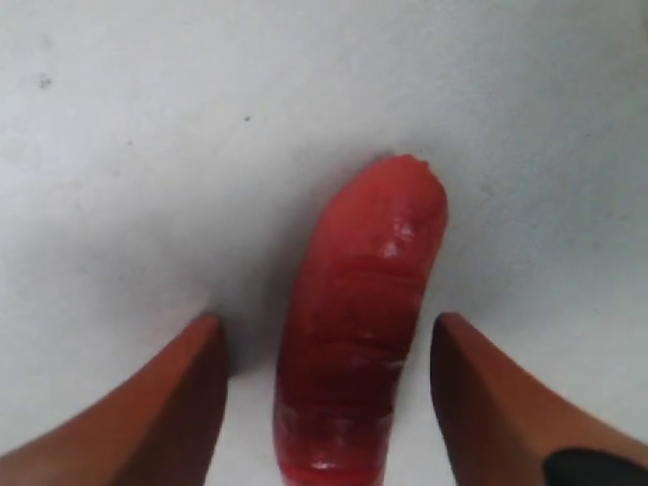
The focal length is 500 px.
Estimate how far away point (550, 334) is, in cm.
14.3
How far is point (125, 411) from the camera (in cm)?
7.6
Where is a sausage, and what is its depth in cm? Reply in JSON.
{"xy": [375, 247], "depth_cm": 9.5}
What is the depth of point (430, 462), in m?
0.15
